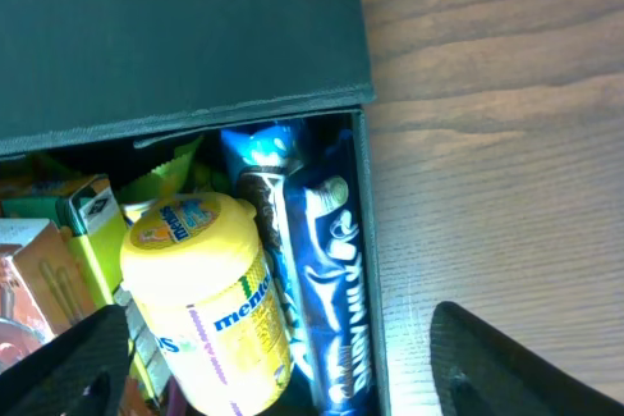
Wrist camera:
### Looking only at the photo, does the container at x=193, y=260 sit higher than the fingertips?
yes

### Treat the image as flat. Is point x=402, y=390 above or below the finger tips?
below

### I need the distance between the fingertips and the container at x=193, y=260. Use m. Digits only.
0.064

